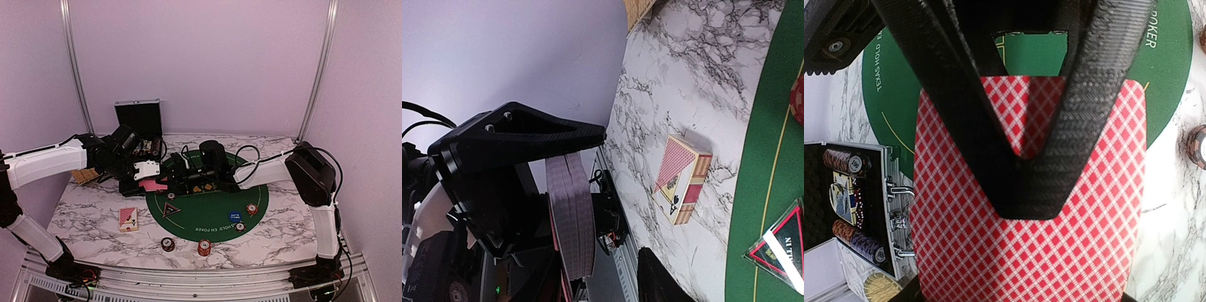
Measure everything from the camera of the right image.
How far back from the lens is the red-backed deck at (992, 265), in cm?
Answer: About 5.0 cm
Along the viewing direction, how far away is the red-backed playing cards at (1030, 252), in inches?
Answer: About 1.9 in
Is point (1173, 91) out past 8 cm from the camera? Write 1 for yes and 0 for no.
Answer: 1
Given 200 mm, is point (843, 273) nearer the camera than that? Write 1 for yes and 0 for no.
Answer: 0
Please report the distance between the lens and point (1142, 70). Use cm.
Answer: About 16.7 cm
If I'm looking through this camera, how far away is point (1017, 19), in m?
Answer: About 0.076 m
